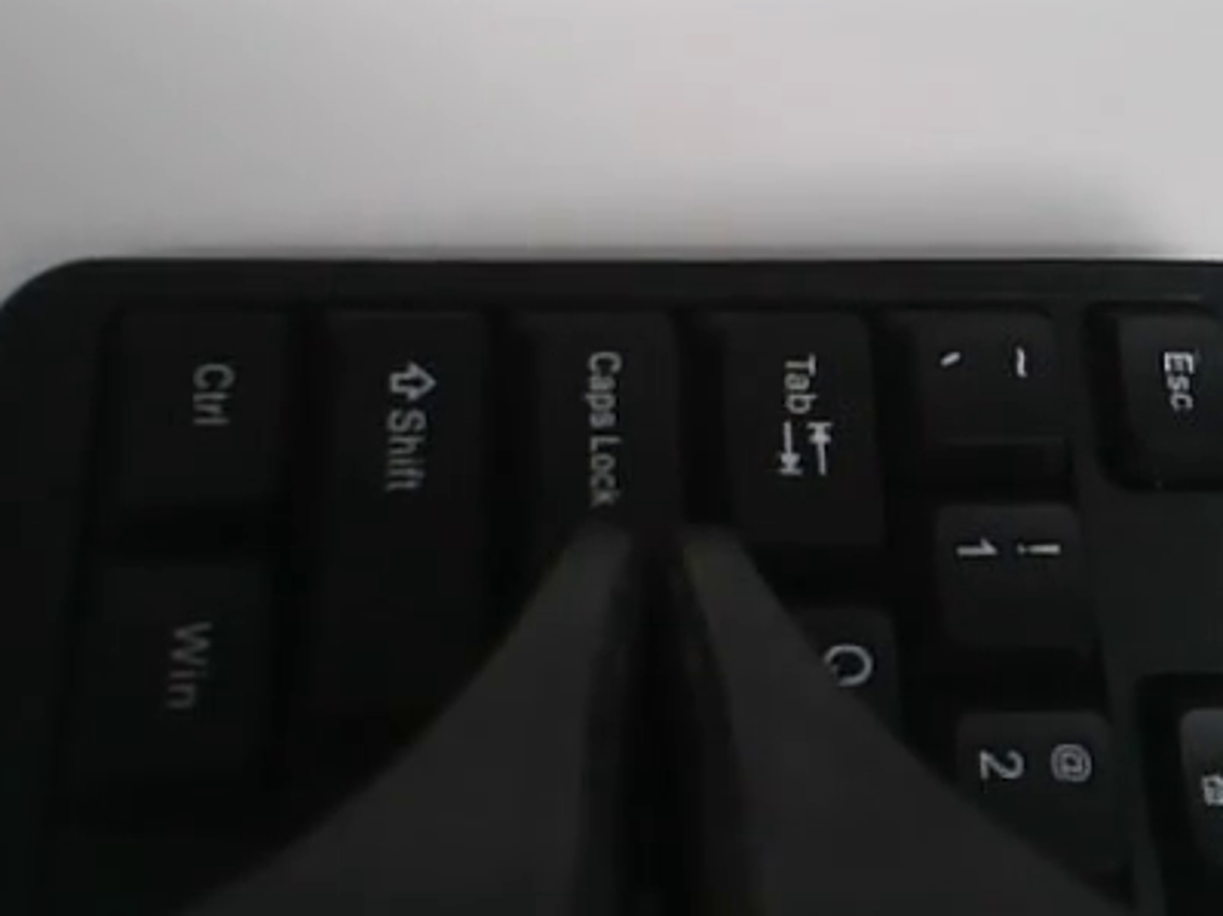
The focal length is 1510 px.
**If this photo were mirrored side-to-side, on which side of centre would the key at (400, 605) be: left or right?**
right

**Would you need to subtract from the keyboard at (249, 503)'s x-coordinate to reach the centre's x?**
no

